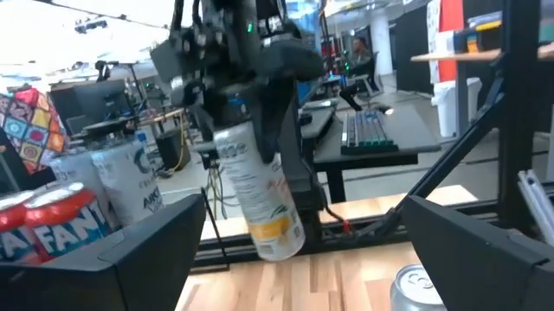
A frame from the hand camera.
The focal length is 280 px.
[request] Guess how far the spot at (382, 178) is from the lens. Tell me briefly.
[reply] I'd say 2.57 m.
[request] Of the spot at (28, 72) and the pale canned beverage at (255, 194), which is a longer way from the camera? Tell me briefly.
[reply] The farther one is the spot at (28, 72).
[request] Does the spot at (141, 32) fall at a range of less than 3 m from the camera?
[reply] No.
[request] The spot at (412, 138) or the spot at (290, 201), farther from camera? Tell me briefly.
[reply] The spot at (412, 138) is further.
